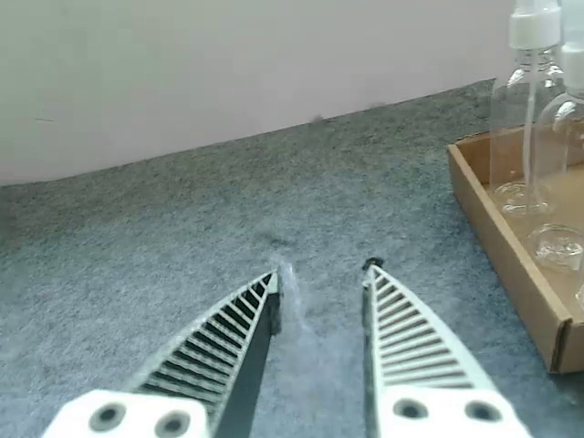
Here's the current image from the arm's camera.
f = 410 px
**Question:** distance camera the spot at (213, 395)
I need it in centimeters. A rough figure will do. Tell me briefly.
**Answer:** The spot at (213, 395) is at a depth of 9 cm.

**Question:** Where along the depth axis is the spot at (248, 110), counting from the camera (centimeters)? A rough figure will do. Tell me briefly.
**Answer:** The spot at (248, 110) lies at roughly 46 cm from the camera.

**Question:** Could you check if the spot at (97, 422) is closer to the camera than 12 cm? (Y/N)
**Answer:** Y

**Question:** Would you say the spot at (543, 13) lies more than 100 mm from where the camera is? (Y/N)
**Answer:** Y

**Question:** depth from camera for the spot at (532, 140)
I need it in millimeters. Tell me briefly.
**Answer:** The camera sees the spot at (532, 140) at a depth of 237 mm.

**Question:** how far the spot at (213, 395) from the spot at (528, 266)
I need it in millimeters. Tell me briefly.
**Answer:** The spot at (528, 266) lies at a distance from the spot at (213, 395) of about 167 mm.

